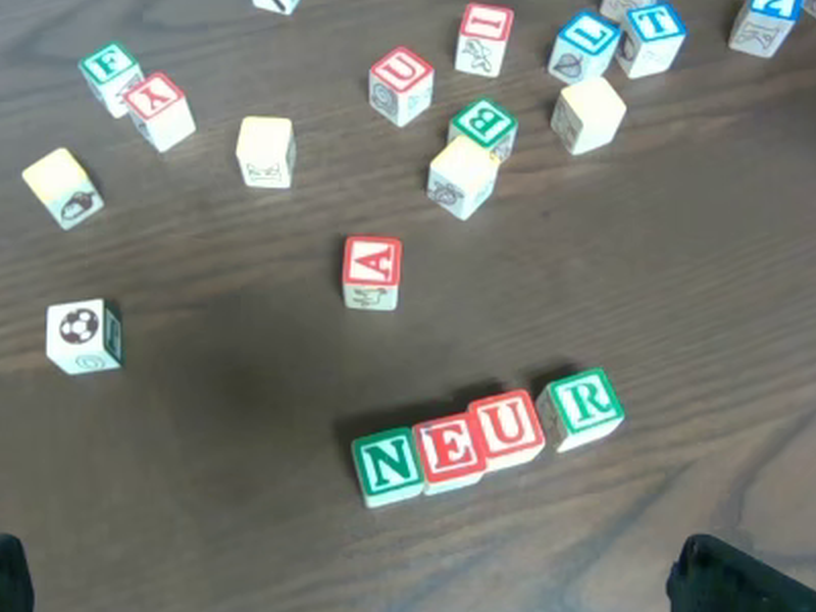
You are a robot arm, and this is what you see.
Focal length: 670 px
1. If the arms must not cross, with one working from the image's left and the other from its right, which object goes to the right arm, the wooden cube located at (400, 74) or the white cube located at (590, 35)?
the white cube
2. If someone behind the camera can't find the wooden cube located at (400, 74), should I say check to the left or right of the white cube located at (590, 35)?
left
